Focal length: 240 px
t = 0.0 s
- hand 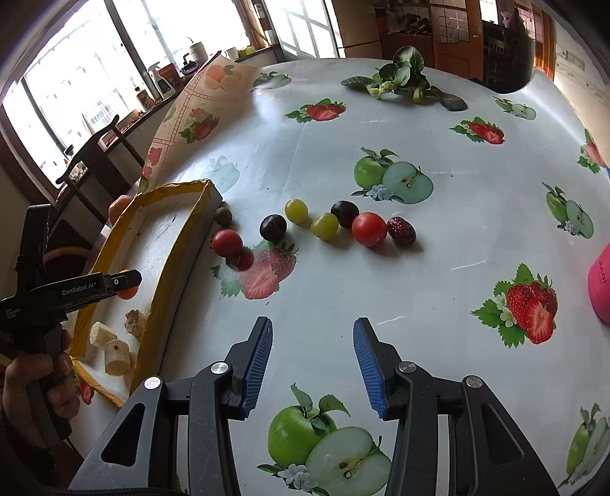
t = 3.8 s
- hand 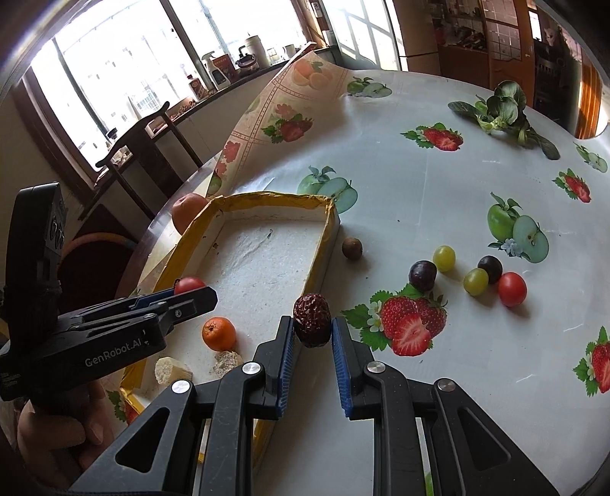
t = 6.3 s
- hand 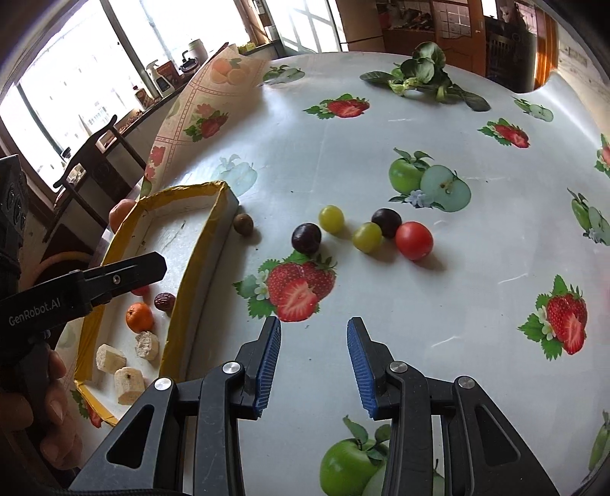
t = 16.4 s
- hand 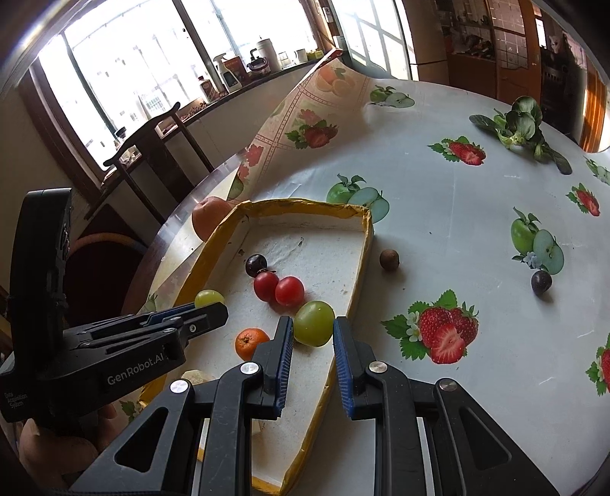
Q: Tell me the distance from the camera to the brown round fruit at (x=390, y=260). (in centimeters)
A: Roughly 22.5 cm.
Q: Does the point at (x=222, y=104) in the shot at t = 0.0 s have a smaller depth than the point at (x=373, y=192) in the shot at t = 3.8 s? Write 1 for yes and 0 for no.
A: 0
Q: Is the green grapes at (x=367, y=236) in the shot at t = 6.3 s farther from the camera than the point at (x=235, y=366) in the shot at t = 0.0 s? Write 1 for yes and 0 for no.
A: 1
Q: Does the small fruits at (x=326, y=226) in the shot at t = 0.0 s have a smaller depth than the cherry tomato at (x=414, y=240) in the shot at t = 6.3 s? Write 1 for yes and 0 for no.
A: 0
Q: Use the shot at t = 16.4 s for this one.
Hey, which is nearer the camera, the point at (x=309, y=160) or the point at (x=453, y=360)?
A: The point at (x=453, y=360).
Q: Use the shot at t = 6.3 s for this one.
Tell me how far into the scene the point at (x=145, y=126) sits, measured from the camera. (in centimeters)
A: Roughly 85.1 cm.
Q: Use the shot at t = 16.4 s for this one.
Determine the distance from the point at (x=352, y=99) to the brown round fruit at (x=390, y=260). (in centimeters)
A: Roughly 35.5 cm.
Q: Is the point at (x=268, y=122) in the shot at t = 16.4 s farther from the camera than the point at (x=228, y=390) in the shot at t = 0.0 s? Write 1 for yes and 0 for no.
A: 1
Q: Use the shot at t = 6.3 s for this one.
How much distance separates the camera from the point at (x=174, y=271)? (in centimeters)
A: Roughly 24.6 cm.
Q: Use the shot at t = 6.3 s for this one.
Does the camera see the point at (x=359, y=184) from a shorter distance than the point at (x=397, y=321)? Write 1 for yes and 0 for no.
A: 0
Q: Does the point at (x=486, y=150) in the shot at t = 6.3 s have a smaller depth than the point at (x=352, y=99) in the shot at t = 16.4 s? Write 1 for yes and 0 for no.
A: 1
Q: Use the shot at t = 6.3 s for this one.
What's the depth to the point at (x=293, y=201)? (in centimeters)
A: Roughly 24.8 cm.
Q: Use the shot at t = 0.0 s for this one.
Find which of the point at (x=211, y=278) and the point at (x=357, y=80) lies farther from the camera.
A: The point at (x=357, y=80).
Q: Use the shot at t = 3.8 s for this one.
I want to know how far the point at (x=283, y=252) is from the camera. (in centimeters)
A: Roughly 27.2 cm.
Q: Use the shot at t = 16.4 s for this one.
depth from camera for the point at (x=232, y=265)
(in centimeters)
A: Roughly 30.4 cm.
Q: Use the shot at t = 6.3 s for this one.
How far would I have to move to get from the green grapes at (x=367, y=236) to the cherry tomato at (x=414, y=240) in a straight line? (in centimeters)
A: Roughly 3.8 cm.
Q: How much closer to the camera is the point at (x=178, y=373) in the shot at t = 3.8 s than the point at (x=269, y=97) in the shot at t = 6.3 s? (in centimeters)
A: 14.3 cm.
